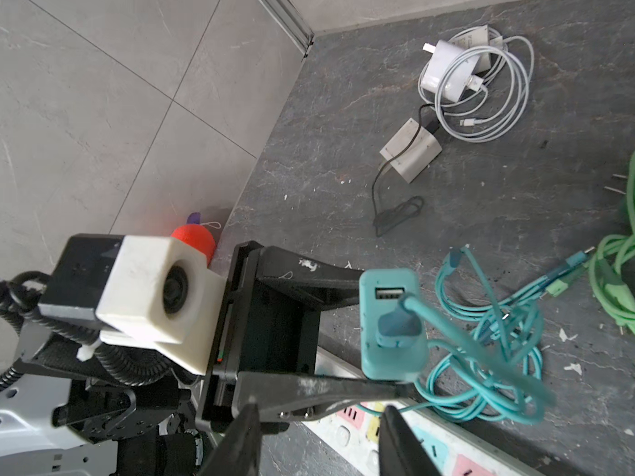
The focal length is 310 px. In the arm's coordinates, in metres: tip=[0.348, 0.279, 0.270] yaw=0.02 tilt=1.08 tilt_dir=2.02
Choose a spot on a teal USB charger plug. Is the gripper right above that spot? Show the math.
Teal USB charger plug: at (394, 351)
Where the gripper would land: (489, 407)
Offset right in the picture ≈ 0.013 m (measured in the arm's xy plane; from this camera angle, the point appears left of the landing spot)
Offset up in the picture ≈ 0.021 m
Picture right, in the arm's axes = (cos(yaw), sin(yaw)) = (cos(0.02), sin(0.02)) = (1.000, 0.020)
Picture up, in the arm's axes = (-sin(yaw), cos(yaw)) = (-0.020, 1.000)
Move = offset right × picture right + offset up × picture up = 0.013 × (1.000, 0.020) + 0.021 × (-0.020, 1.000) = (0.013, 0.021) m
New position = tip + move = (0.348, 0.279) + (0.013, 0.021) = (0.361, 0.300) m
Distance to move = √(0.013² + 0.021²) = 0.025 m
Lined up (within 0.02 m)? 0.025 ≥ 0.02, so no
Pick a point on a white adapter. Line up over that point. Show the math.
White adapter: at (412, 161)
Where the gripper would land: (489, 407)
Offset right in the picture ≈ -0.020 m
Offset up in the picture ≈ 0.254 m
Picture right, in the arm's axes = (cos(yaw), sin(yaw)) = (cos(0.02), sin(0.02)) = (1.000, 0.020)
Picture up, in the arm's axes = (-sin(yaw), cos(yaw)) = (-0.020, 1.000)
Move = offset right × picture right + offset up × picture up = -0.020 × (1.000, 0.020) + 0.254 × (-0.020, 1.000) = (-0.025, 0.254) m
New position = tip + move = (0.348, 0.279) + (-0.025, 0.254) = (0.323, 0.533) m
Distance to move = √((-0.025)² + 0.254²) = 0.255 m
Lined up already (within 0.02 m)? 0.255 ≥ 0.02, so no
